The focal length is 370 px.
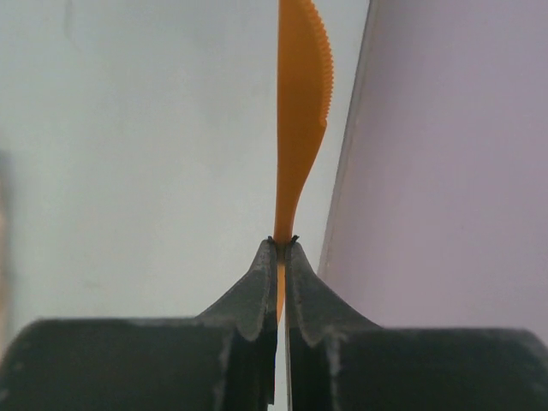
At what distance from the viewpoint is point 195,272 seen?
310 mm

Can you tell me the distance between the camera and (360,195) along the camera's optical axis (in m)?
0.385

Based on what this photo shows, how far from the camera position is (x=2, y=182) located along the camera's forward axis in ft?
0.769

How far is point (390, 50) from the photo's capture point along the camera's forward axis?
1.245 ft

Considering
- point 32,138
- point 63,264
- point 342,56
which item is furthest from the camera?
point 342,56

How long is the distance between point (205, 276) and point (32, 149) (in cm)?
15.6

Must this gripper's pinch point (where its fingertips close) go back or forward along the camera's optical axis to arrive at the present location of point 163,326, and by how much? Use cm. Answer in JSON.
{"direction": "back", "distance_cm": 11.6}

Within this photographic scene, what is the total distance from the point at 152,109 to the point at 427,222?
0.250m

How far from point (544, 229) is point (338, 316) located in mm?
247

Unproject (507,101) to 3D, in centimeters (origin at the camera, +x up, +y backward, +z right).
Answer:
(8.1, -27.9, 18.2)

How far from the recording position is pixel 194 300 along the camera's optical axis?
1.031 ft

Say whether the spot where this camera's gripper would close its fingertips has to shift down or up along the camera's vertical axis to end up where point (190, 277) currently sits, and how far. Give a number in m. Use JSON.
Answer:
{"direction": "down", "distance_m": 0.043}

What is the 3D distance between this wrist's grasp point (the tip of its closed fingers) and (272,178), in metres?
0.189

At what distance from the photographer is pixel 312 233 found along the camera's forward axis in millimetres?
367

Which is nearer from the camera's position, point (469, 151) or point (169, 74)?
point (169, 74)

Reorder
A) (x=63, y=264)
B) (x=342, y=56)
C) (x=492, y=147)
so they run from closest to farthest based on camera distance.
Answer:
(x=63, y=264)
(x=492, y=147)
(x=342, y=56)

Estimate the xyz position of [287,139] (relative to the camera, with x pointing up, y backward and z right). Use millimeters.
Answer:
(19, -106, 4)

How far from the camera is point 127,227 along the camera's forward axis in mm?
277

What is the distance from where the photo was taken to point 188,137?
0.289m

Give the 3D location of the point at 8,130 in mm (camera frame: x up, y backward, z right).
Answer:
(46, -231, -164)

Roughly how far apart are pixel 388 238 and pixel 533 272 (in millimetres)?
133

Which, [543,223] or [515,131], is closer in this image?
[543,223]

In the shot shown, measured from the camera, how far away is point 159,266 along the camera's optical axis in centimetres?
29.4

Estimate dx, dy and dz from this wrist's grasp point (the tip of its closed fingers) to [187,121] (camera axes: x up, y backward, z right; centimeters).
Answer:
(8.2, -13.7, -7.0)

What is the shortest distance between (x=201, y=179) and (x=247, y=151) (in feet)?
0.152

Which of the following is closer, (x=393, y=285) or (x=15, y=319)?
(x=15, y=319)

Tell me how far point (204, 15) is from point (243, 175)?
0.126 m
